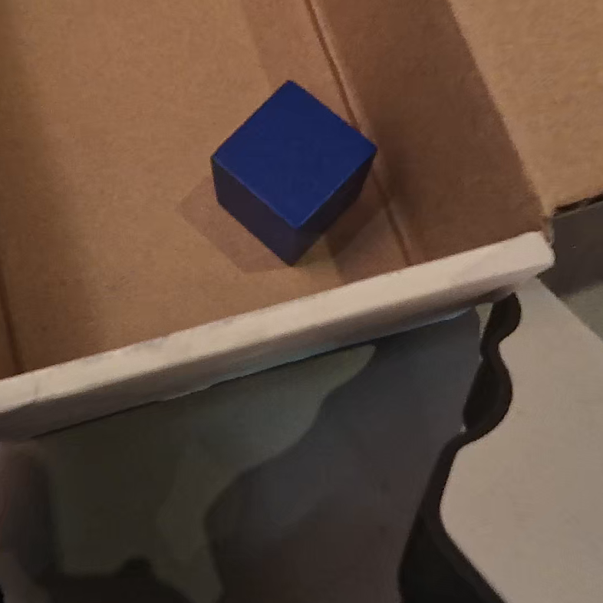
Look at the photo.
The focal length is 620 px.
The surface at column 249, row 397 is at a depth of 146 mm.
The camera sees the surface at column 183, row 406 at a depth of 143 mm.
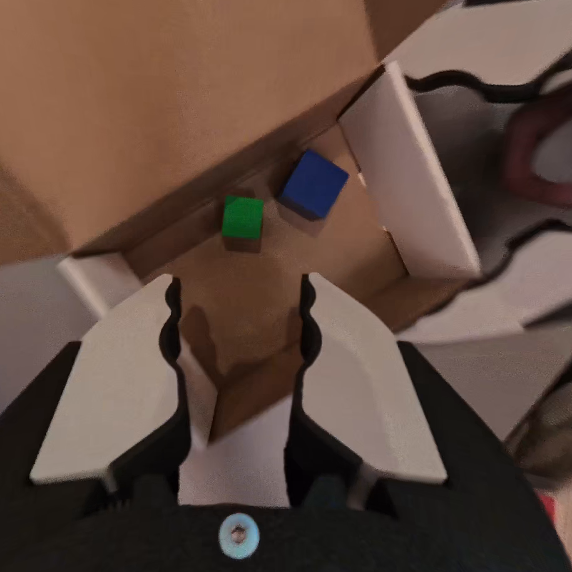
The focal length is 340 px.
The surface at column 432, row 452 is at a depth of 67 mm.
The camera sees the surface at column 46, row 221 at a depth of 118 mm.
